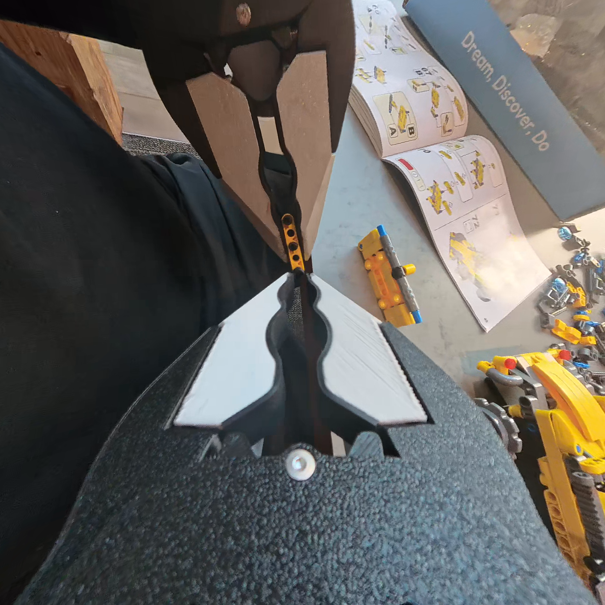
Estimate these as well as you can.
Which sits closer to the camera, pixel (36, 166) or pixel (180, 279), in this frame?
[A] pixel (180, 279) [B] pixel (36, 166)

[B]

need distance pixel (144, 187) to pixel (191, 353)
[A] 0.099 m [B] 0.148 m

[B]

Find the real distance, not the image one, between pixel (218, 102) and pixel (36, 166).
[A] 0.081 m [B] 0.117 m [C] 0.168 m [D] 0.242 m

[A]

the camera and pixel (144, 187) less than 0.07 m apart?
[A] No [B] Yes

[A]

Which has the larger distance to the camera, pixel (191, 353) or pixel (218, 102)?
[A] pixel (191, 353) [B] pixel (218, 102)

[B]

Can you tell how far pixel (2, 112) is from the camera?
[A] 0.221 m [B] 0.102 m [C] 0.047 m [D] 0.481 m

[B]

For this image, determine the depth of pixel (50, 48).
[A] 0.556 m [B] 0.314 m [C] 0.177 m

[A]

Could you work out the distance between pixel (50, 48) and pixel (180, 279)?
[A] 1.777 m [B] 3.883 m [C] 8.484 m [D] 0.813 m

[D]

